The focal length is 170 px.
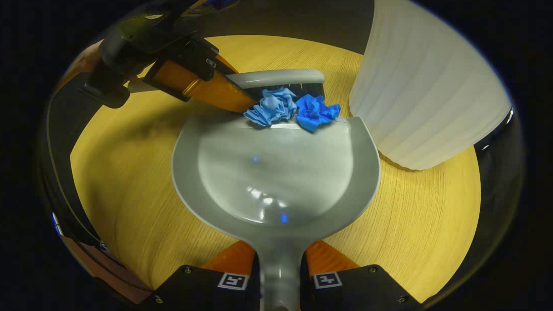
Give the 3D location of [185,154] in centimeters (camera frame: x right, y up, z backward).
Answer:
(-8.1, 0.4, -13.3)

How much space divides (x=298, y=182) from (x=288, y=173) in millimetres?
13

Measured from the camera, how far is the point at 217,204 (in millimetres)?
132

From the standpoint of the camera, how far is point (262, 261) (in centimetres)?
8.4

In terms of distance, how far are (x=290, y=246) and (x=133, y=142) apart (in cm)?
28.5

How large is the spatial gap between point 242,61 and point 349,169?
29.2 centimetres

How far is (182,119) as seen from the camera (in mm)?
212

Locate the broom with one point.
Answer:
(277, 78)

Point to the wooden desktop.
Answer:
(121,179)

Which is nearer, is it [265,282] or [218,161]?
[265,282]

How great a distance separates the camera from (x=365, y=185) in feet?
0.419

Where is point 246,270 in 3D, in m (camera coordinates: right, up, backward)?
(-0.016, -0.072, -0.071)

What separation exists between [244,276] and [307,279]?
3.4 centimetres

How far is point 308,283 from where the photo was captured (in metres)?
0.059

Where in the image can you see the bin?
(421,89)

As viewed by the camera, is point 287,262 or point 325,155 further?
point 325,155

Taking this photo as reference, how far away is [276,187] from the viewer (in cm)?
14.3

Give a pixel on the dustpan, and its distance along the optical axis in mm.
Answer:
[277, 174], 149 mm

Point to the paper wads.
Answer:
(291, 110)

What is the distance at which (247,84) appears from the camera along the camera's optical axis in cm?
15.5

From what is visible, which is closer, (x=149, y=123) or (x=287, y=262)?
(x=287, y=262)

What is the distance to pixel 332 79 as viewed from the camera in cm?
25.2
